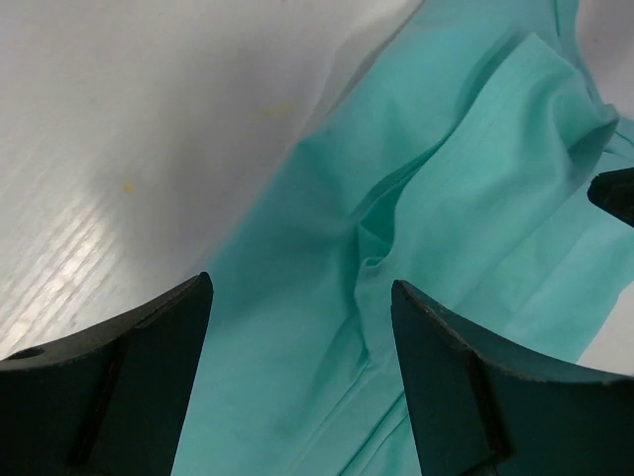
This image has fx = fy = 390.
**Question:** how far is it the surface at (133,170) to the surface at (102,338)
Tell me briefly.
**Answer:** Around 3.7 inches, point to point.

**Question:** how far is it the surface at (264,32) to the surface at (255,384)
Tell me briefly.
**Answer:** Around 6.4 inches, point to point.

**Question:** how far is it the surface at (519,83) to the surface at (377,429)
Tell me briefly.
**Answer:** Around 7.7 inches, point to point.

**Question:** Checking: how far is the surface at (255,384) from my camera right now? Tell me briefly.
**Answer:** Estimated at 7.5 inches.

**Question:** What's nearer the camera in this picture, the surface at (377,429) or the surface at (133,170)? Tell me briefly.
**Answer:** The surface at (133,170) sits closer.

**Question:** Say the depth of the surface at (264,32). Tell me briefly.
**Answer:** About 6.4 inches.

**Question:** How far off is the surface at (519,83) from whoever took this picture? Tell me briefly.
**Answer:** 6.8 inches or so.

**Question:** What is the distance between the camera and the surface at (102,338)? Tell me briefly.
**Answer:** Looks like 3.3 inches.

